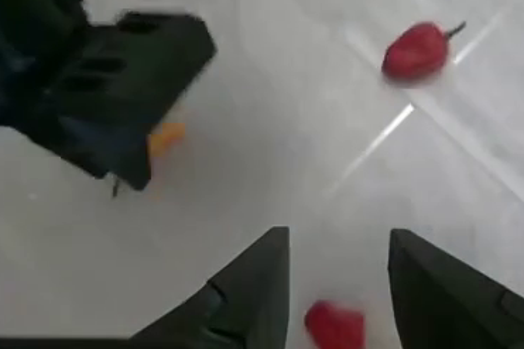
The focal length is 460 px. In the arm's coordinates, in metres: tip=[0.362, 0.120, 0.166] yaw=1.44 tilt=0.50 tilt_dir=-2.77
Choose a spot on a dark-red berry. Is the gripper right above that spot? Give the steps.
Dark-red berry: at (335, 329)
Where the gripper would land: (390, 217)
Error right in the image ~ -0.028 m
Error up in the image ~ -0.061 m
Image right, in the arm's axes = (cos(yaw), sin(yaw)) = (cos(1.44), sin(1.44)) = (0.130, 0.991)
Image up, in the arm's axes = (-sin(yaw), cos(yaw)) = (-0.991, 0.130)
Move = error right * image right + error up * image up = -0.028 * (0.130, 0.991) + (-0.061) * (-0.991, 0.130) = (0.057, -0.036) m
Goal = tip + move = (0.362, 0.120) + (0.057, -0.036) = (0.419, 0.084) m
Length of the move = sqrt(0.057**2 + (-0.036)**2) = 0.067 m
Lined up (within 0.02 m)? 0.067 >= 0.02, so no
